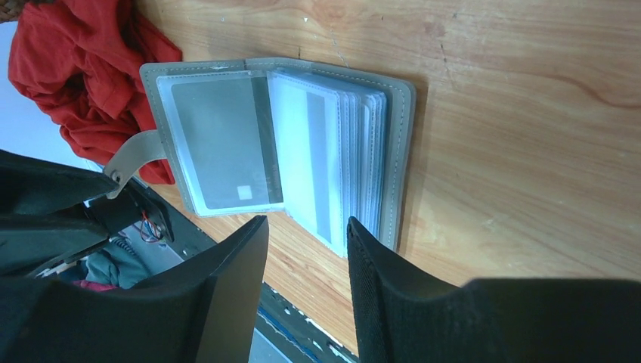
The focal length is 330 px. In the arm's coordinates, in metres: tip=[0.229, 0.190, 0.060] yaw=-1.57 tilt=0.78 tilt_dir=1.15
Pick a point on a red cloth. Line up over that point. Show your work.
Red cloth: at (85, 41)
Spot straight below the gripper: (335, 200)
Offset right in the image ≈ -0.238 m
Offset up in the image ≈ 0.050 m
Image right, in the arm's axes = (cos(yaw), sin(yaw)) = (cos(-1.57), sin(-1.57)) = (0.001, -1.000)
Image up, in the arm's axes = (-sin(yaw), cos(yaw)) = (1.000, 0.001)
Move = offset right * image right + offset up * image up = -0.238 * (0.001, -1.000) + 0.050 * (1.000, 0.001) = (0.050, 0.238) m
New position = tip + move = (0.229, 0.190) + (0.050, 0.238) = (0.279, 0.428) m
Distance to move = sqrt(0.050^2 + 0.238^2) = 0.243 m
Lined up before moving (within 0.02 m)? 0.243 >= 0.02, so no
